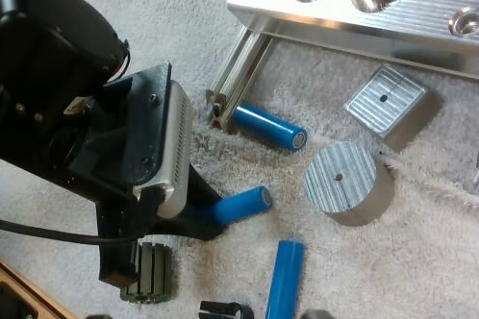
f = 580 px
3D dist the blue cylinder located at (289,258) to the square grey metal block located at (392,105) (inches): 4.7
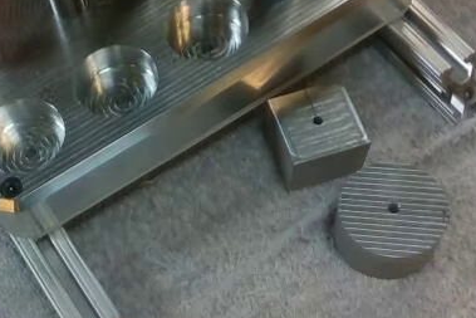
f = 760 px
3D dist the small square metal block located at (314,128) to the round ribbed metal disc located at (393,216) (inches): 2.3
